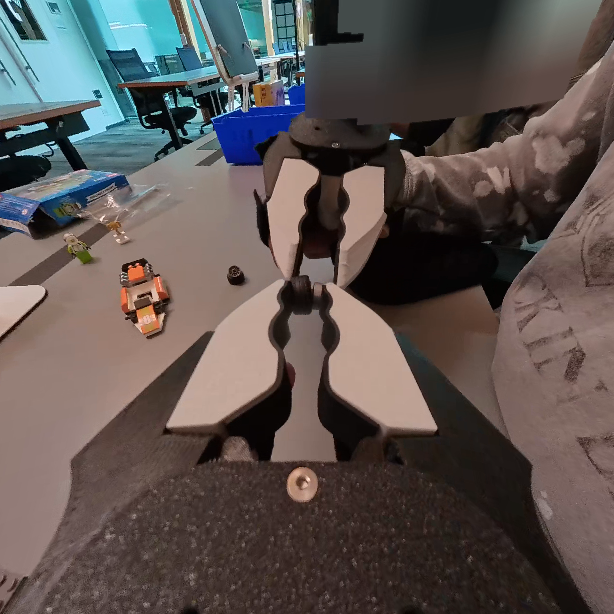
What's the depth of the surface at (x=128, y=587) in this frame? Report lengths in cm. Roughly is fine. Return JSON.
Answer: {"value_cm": 4}
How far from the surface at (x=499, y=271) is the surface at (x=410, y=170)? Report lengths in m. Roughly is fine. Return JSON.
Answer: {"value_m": 0.21}
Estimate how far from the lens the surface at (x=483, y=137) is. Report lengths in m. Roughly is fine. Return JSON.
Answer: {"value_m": 0.73}
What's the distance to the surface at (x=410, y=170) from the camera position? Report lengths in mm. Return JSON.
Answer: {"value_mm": 266}
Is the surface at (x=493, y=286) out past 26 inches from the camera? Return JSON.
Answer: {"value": false}
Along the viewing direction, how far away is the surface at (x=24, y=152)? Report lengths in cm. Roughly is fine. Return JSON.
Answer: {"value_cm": 344}
